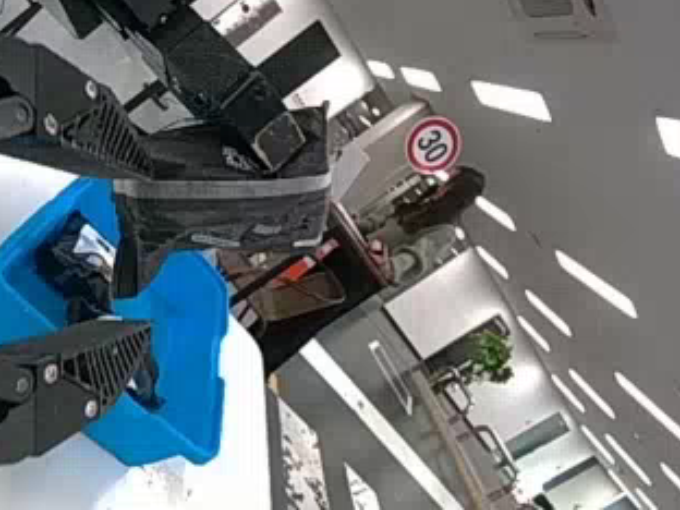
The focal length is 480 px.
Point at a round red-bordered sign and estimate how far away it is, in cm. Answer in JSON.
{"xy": [434, 138], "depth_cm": 357.9}
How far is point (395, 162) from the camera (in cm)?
566.8
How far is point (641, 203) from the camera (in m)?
3.262
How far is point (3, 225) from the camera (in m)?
0.450
